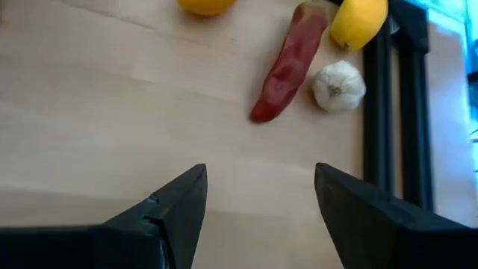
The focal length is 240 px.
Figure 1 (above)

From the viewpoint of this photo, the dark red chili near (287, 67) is 8.7in away.
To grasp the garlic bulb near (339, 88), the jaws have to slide right.
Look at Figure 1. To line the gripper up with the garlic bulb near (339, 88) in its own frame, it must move 0.6in up.
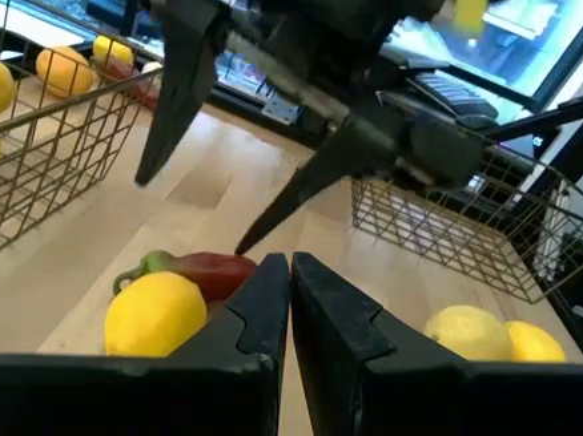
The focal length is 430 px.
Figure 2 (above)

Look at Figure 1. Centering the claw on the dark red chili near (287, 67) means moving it 1.4in right and 1.4in up.
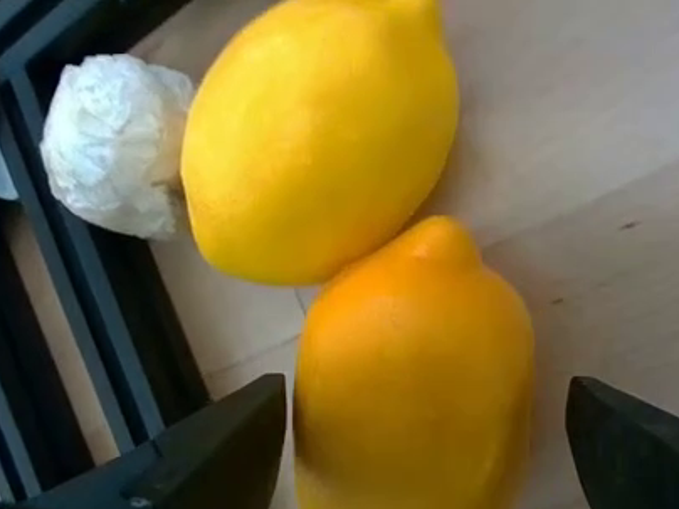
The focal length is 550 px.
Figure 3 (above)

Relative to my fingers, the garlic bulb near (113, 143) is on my left.
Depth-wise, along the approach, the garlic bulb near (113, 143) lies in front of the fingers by 0.9in.
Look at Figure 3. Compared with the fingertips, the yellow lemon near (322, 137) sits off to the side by 0.8in left.
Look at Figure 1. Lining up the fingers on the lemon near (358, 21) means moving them 4.4in right and 3.0in up.
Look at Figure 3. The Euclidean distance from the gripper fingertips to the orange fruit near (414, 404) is 0.6in.
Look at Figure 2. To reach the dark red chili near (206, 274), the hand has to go left.
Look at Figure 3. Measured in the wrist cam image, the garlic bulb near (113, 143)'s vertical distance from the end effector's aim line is 1.9in up.
